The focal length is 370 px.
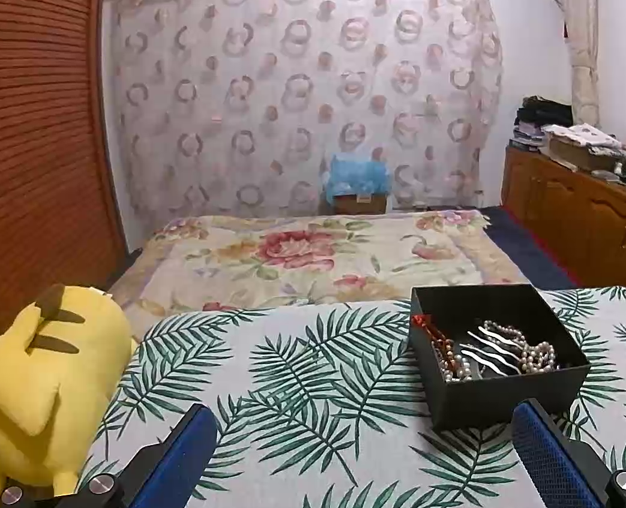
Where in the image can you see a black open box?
[510, 400]

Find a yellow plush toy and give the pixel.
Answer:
[42,373]

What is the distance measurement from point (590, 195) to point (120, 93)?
257.4 cm

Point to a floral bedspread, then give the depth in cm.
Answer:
(318,259), 117.4 cm

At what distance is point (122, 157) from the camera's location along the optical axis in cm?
201.4

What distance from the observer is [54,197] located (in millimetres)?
846

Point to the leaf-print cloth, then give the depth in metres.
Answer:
(342, 469), 0.226 metres

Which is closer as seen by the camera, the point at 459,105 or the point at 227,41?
the point at 227,41

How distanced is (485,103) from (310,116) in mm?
1050

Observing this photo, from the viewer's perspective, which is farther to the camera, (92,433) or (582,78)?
(582,78)

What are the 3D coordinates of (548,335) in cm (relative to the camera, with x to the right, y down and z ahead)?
(21.3, 7.0, 28.1)

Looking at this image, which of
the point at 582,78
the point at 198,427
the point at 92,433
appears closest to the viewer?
the point at 198,427

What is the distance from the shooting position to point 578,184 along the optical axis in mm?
1439

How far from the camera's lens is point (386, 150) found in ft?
6.903

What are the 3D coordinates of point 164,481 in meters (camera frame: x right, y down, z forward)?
(-0.039, 0.053, 0.072)

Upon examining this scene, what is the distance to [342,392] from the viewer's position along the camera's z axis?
0.295 meters

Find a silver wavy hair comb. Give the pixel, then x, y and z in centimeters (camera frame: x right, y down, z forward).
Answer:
[492,352], at (15.7, 8.5, 28.9)

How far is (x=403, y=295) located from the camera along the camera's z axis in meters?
0.927

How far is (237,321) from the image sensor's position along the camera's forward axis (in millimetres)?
399

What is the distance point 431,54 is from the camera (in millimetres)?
1850

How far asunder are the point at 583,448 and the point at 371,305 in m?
0.342

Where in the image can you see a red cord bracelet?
(429, 331)

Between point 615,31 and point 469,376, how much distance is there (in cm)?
232.9
